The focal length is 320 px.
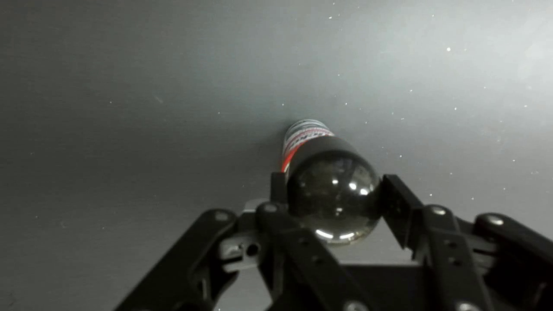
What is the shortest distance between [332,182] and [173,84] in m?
0.24

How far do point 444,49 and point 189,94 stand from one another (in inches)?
10.25

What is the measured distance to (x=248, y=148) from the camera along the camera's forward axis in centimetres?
34.2

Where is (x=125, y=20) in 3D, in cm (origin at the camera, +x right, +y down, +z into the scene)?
(-15.3, -13.6, 31.6)

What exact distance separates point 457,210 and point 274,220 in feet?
1.02

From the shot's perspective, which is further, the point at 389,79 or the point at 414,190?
the point at 414,190

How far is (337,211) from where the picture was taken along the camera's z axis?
0.500 ft

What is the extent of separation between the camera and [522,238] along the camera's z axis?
0.11 m

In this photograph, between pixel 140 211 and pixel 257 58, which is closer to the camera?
pixel 257 58

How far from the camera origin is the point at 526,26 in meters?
0.30

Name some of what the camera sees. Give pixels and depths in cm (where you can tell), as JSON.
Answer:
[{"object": "lid", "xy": [335, 207], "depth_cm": 15.2}, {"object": "bottle", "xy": [306, 131]}]

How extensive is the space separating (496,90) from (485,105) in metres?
0.02

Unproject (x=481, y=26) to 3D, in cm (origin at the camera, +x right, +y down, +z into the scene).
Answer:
(19.7, -12.7, 30.7)

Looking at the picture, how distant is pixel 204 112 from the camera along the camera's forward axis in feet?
1.10

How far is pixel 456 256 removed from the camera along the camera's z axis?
0.09 meters

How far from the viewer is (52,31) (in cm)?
32.0

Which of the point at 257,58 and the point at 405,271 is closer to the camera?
the point at 405,271

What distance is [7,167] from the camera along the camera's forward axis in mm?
353
